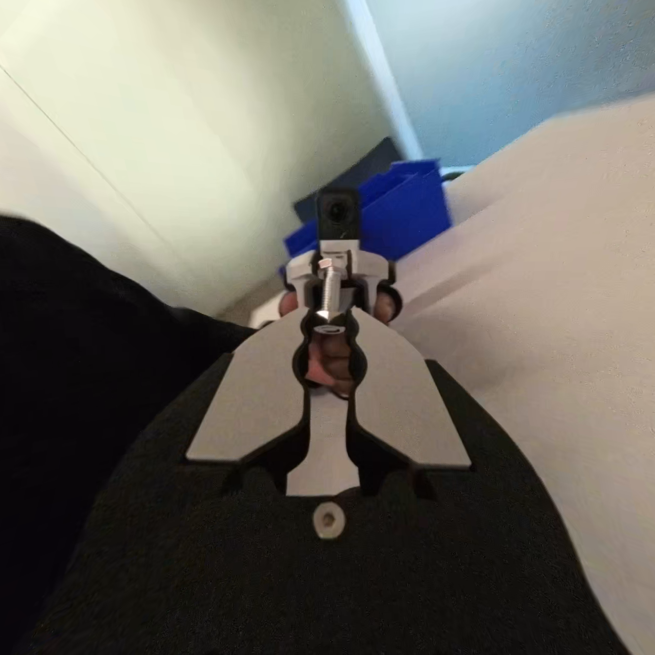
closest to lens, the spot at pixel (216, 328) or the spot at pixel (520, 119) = The spot at pixel (216, 328).
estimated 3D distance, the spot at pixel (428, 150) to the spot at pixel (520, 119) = 50.5 centimetres.
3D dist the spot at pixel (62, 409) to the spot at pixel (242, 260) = 126.3 centimetres.
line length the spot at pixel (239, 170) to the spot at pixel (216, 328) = 106.1 centimetres.
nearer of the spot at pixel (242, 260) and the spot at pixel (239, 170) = The spot at pixel (239, 170).
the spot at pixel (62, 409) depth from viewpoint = 21.2 centimetres.
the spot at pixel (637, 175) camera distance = 28.8 centimetres.
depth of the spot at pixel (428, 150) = 107.6 centimetres.
